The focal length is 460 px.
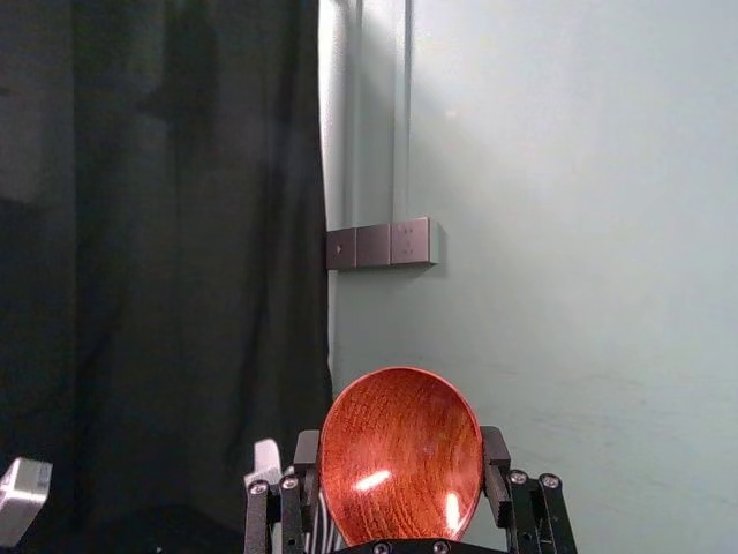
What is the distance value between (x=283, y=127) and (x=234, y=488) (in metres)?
0.74

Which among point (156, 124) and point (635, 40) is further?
point (156, 124)

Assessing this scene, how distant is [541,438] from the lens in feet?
2.46

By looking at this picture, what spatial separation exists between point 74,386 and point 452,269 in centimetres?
66.1

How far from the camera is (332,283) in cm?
103.6

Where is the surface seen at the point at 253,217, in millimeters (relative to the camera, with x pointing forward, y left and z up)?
(910, 231, 121)

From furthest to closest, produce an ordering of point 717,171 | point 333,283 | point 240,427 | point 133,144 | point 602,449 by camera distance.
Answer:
point 333,283, point 240,427, point 133,144, point 602,449, point 717,171

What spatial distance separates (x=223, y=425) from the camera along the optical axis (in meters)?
0.86

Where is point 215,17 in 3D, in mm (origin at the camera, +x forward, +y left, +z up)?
(884, 301, 511)

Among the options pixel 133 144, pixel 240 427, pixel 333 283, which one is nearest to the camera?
pixel 133 144

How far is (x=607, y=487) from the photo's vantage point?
0.69m

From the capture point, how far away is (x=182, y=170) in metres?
0.83

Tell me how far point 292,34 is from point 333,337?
683 millimetres

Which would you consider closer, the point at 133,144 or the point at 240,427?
the point at 133,144

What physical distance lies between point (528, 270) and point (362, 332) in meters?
0.38

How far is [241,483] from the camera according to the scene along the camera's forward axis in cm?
87.8

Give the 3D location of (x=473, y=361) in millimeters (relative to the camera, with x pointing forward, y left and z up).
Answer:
(830, -192, -153)

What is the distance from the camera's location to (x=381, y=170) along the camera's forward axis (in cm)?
95.6

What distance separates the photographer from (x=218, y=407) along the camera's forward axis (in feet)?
2.81

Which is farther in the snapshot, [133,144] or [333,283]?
[333,283]

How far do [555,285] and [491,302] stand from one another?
11.4 cm

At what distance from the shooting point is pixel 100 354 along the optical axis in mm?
728

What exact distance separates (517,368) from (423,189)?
38.3 cm
